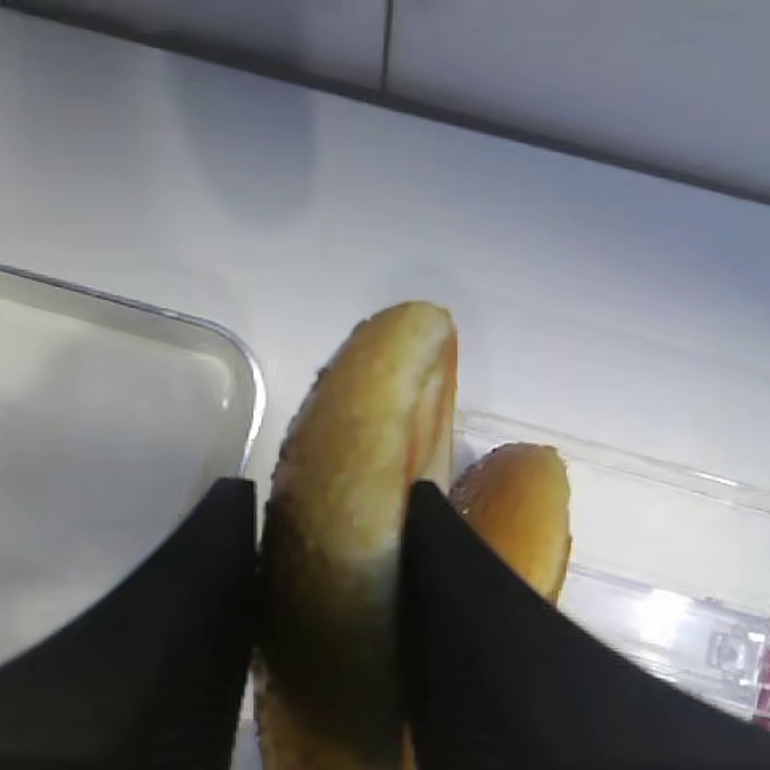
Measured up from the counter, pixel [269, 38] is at 0.018 m.
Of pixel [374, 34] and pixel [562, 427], pixel [562, 427] is lower.
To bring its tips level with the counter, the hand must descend 0.205 m.
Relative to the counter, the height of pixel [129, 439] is 0.000 m.
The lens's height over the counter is 0.330 m.
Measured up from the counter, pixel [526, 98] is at 0.028 m.
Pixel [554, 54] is 0.064 m above the counter.
